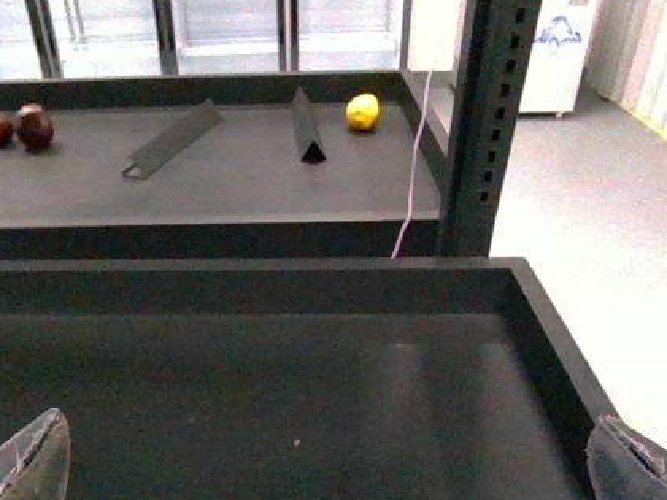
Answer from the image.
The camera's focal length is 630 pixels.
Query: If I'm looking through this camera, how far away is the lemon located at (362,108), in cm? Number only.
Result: 135.6
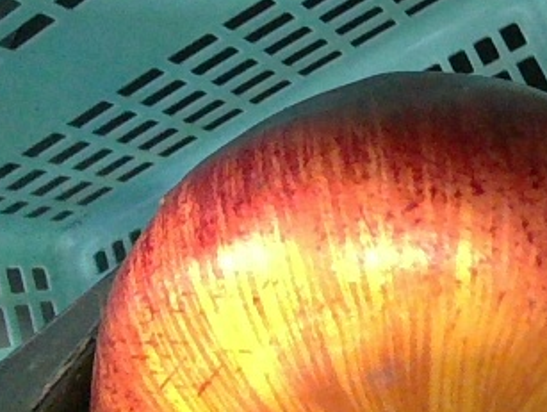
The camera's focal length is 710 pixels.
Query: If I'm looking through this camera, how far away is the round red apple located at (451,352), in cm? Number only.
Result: 6.0
